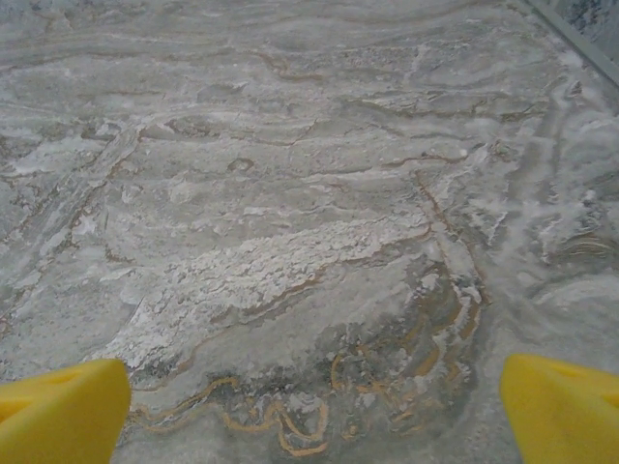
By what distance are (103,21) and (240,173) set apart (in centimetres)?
25.8

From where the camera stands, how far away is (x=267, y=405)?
137mm

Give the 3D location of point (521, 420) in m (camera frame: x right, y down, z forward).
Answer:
(0.049, 0.044, 0.087)

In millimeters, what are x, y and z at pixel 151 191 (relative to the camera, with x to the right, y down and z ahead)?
(-87, -22, 207)

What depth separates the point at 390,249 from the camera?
0.173 meters

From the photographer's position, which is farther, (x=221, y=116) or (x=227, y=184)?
(x=221, y=116)

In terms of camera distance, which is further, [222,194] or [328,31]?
[328,31]

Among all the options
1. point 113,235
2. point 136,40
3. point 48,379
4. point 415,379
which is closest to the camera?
point 48,379

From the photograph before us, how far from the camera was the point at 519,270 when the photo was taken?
16.3cm

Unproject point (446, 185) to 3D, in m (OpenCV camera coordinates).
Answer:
(0.070, -0.024, 0.195)

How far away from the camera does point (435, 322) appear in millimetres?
151

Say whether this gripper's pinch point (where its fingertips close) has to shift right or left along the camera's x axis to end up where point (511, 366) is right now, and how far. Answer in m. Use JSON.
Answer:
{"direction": "right", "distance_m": 0.048}

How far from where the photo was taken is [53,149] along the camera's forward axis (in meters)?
0.235

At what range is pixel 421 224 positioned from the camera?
0.592 feet

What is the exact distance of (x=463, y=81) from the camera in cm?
24.8

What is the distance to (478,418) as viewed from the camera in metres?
0.130

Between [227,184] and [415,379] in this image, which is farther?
[227,184]

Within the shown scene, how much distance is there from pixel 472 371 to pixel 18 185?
0.839ft

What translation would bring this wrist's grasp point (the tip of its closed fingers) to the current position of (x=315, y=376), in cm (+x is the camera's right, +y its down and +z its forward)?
(0.1, 1.9, 4.9)

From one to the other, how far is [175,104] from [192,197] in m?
0.091

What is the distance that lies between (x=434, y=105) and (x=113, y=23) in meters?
0.298

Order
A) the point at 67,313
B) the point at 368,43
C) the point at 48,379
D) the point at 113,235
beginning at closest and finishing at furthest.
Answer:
the point at 48,379, the point at 67,313, the point at 113,235, the point at 368,43

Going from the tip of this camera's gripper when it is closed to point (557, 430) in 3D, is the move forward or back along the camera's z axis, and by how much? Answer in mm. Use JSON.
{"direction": "back", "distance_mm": 19}

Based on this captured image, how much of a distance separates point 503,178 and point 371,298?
0.099 m

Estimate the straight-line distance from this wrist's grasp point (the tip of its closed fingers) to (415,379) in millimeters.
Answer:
62

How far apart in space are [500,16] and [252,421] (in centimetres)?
33.6

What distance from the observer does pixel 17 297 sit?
17.2 cm
